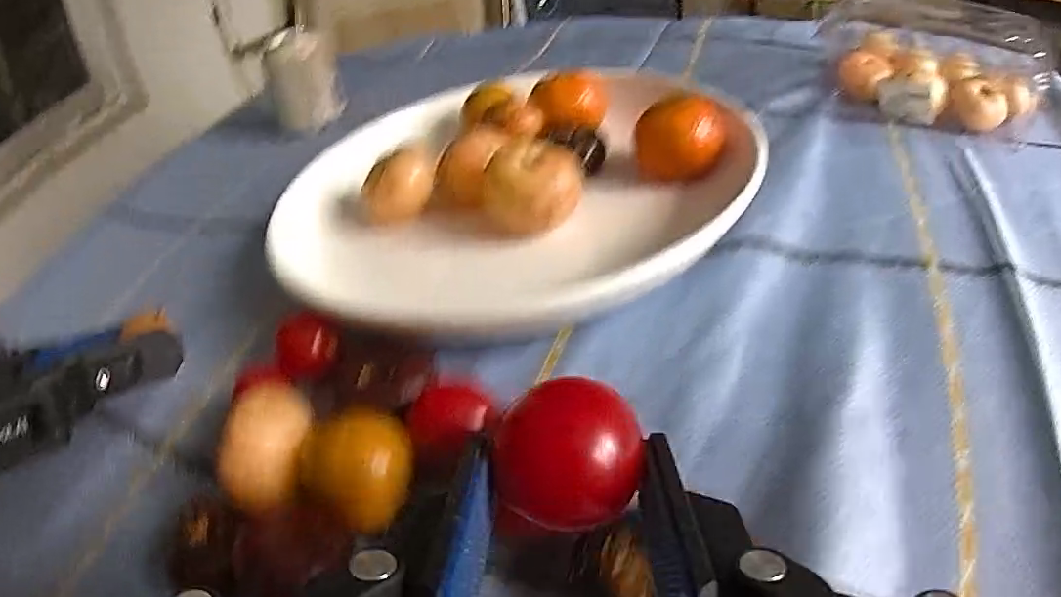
Prompt: What gripper opening do I need for the red tomato near (570,453), in inches? Number only.
Response: 1.2

Prompt: Can you tell how far the red tomato near (570,453) is from the camera, in inches? Number only.
Response: 4.4

